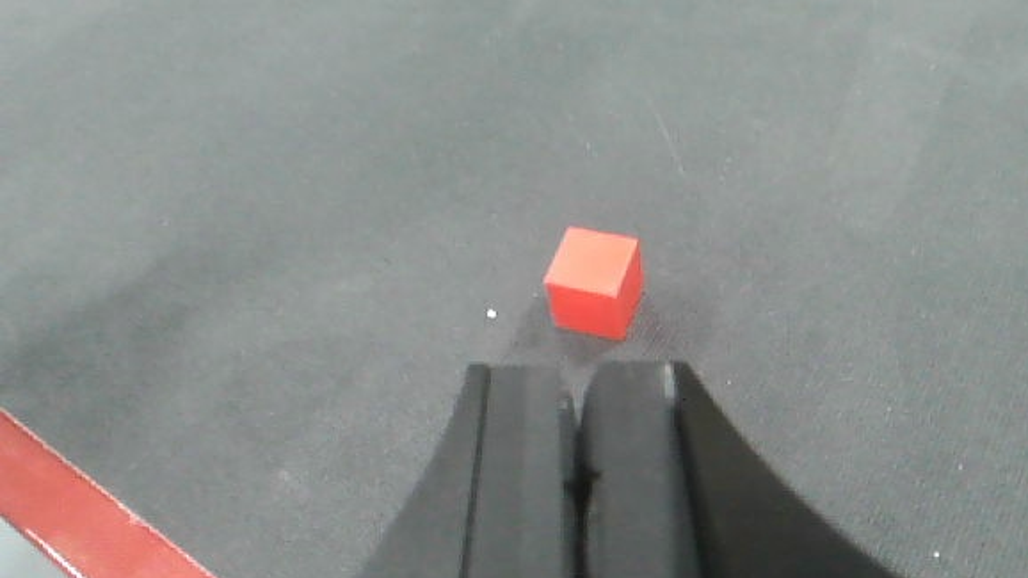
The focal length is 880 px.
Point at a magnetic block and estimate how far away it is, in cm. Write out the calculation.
Position in the image: (594, 276)
Opposite edges: (584, 331), (603, 233)
Span in pixels = √((603 - 584)² + (331 - 233)²) = 100 px
Real span ≈ 4.7 cm
Depth = focal length × real span / span in pixels = 880 × 4.7 / 100 = 41.4 cm
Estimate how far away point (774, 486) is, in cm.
9.0
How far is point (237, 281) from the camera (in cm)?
46.7
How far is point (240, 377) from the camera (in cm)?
42.3
